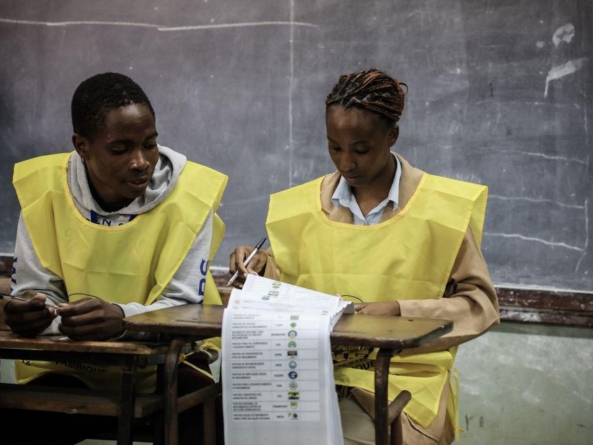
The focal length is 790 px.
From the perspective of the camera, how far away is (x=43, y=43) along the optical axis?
4115 millimetres

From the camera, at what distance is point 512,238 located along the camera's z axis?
3.58 m

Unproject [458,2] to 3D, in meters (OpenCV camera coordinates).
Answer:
(0.73, -0.99, 3.57)

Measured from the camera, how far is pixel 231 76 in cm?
390

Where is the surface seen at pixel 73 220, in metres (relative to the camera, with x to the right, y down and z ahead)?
(-0.74, -0.01, 2.64)

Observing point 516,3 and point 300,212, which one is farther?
point 516,3

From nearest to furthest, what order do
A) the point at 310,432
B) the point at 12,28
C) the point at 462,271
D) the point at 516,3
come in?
the point at 310,432, the point at 462,271, the point at 516,3, the point at 12,28

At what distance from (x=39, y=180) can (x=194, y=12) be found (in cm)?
157

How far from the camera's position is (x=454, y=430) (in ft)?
8.45

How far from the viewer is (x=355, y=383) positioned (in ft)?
7.62

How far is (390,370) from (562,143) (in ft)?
5.18

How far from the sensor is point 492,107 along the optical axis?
3.56m

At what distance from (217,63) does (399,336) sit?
2.37 metres

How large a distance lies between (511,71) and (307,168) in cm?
104

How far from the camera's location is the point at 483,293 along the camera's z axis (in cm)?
250

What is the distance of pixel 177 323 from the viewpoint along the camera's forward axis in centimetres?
204

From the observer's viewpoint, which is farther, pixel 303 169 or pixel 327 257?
pixel 303 169

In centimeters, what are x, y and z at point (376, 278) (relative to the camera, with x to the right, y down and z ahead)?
(26, 18, 256)

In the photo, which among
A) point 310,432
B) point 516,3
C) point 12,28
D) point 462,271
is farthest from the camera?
point 12,28

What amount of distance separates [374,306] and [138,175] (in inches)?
33.2

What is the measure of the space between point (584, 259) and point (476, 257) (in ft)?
3.81

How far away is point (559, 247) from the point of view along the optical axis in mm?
3519

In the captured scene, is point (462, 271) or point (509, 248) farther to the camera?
point (509, 248)
